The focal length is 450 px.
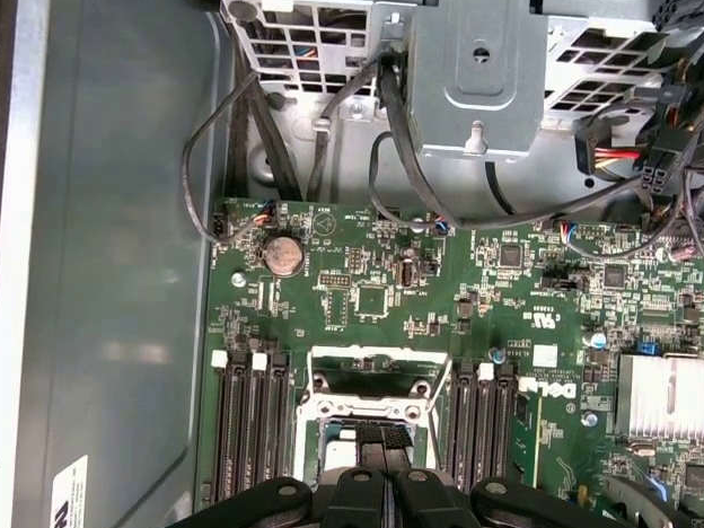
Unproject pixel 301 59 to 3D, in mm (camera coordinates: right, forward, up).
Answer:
(-24, 213, 97)

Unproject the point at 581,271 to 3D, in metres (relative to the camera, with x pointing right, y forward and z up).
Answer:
(0.125, 0.240, -0.004)

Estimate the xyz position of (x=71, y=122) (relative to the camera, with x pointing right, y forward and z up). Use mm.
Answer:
(-77, 122, 39)

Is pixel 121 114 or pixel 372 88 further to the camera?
pixel 372 88

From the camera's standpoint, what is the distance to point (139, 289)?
169mm

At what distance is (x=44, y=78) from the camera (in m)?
0.096

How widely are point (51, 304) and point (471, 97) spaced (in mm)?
149

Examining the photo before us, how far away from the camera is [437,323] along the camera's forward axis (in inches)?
9.48

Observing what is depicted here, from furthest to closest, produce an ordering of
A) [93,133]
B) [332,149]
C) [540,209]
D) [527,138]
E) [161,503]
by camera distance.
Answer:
[332,149] → [540,209] → [161,503] → [527,138] → [93,133]

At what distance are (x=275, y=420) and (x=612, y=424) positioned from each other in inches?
7.21

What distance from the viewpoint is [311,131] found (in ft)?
0.866

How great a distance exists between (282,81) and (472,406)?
201mm

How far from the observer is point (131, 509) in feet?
0.561

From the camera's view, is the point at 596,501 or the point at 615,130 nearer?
the point at 596,501

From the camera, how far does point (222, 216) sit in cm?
23.7

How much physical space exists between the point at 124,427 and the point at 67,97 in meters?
0.114

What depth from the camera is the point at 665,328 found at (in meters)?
0.241

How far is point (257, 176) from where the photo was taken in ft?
0.852

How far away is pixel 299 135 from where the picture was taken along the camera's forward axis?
26.3 cm

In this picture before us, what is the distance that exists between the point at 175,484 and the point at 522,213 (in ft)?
0.734

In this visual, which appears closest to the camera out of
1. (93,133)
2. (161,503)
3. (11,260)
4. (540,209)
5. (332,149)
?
(11,260)

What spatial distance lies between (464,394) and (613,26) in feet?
0.580

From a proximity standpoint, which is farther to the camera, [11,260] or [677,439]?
[677,439]
